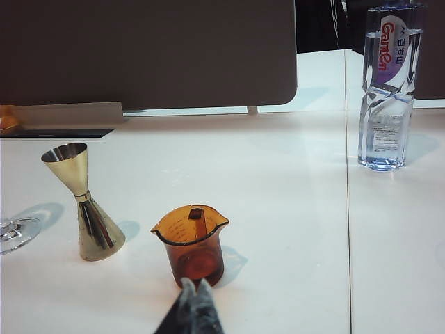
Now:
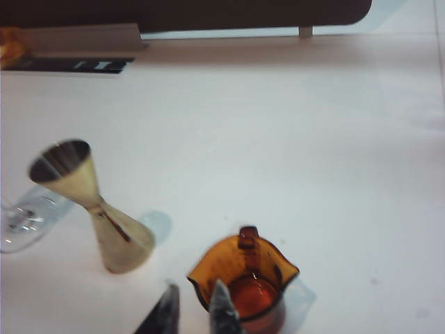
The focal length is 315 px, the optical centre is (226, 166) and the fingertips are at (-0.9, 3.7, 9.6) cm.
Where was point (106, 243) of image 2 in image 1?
[86, 231]
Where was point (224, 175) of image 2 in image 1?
[184, 196]
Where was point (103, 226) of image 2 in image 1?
[86, 213]
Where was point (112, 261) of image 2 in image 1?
[88, 250]
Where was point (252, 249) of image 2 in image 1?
[199, 219]
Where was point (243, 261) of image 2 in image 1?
[194, 231]
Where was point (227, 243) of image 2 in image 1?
[181, 211]
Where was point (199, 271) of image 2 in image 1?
[161, 226]
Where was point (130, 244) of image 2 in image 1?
[105, 234]
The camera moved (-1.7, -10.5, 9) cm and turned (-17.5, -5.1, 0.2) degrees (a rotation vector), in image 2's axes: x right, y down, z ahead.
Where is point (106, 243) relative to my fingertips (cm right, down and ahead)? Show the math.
Same point in image 1: (86, 231)
Lens distortion: small
Corrected for the turn = (86, 231) rotated by (17.5, 5.1, -0.2) degrees = (120, 134)
Disparity in y = 134 - 243 = -109 px
Pixels from centre = 134 - 166 = -32 px
Depth = (focal length * move down - pixels from centre * move ahead) / disparity = (315 * (-10.5) - (-32) * 9) / (-109) = (-3307.5 - (-288)) / (-109) = -3019.5 / (-109) = 27.7 cm
Right of the camera ≈ -10.4 cm
Down from the camera ≈ 6.8 cm
From the fingertips = (right, down, depth) - fingertips = (-10.4, 6.8, 27.7) - (-0.9, 3.7, 9.6) = (-9.5, 3.1, 18.1) cm
Between the fingers? no
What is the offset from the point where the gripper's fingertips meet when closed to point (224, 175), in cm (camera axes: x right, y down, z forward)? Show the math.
Same point in image 1: (184, 196)
Lens distortion: small
Corrected for the turn = (184, 196) rotated by (17.5, 5.1, -0.2) degrees = (212, 99)
Disparity in y = 99 - 175 = -76 px
Pixels from centre = 99 - 166 = -67 px
Depth = (focal length * move down - pixels from centre * move ahead) / disparity = (315 * (-10.5) - (-67) * 9) / (-76) = (-3307.5 - (-603)) / (-76) = -2704.5 / (-76) = 35.6 cm
Right of the camera = (x - centre x) * depth / focal length = (224 - 226) * 35.6 / 315 = -0.2 cm
Down from the camera = (y - centre y) * depth / focal length = (175 - 166) * 35.6 / 315 = 1.0 cm
From the fingertips = (right, down, depth) - fingertips = (-0.2, 1.0, 35.6) - (-0.9, 3.7, 9.6) = (0.7, -2.7, 26.0) cm
Between the fingers? no
